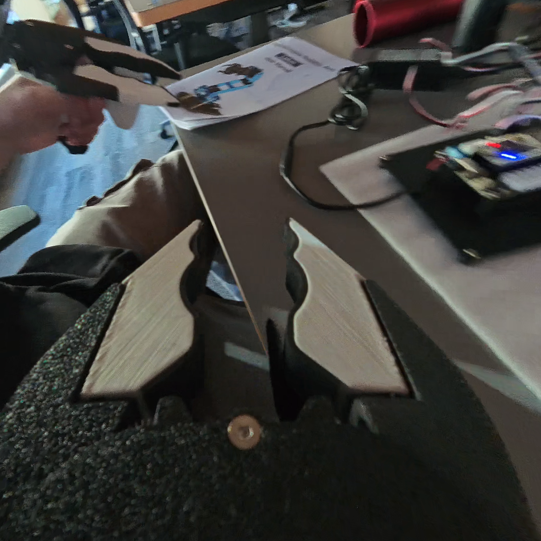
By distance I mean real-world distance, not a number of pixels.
spatial distance the point at (x=41, y=131) to the point at (x=240, y=298): 628mm
spatial distance the point at (x=21, y=322) to the point at (x=376, y=280): 335mm
spatial distance the point at (x=223, y=40) to the point at (x=169, y=313): 1811mm
farther-by the point at (x=376, y=280) vs the point at (x=169, y=313): 132mm
front-most of the point at (x=21, y=322), the point at (x=223, y=40): The point at (x=21, y=322)
depth of the point at (x=117, y=93): 262mm
the point at (x=240, y=298) distance from viewpoint: 850mm
range to the point at (x=41, y=131): 294mm
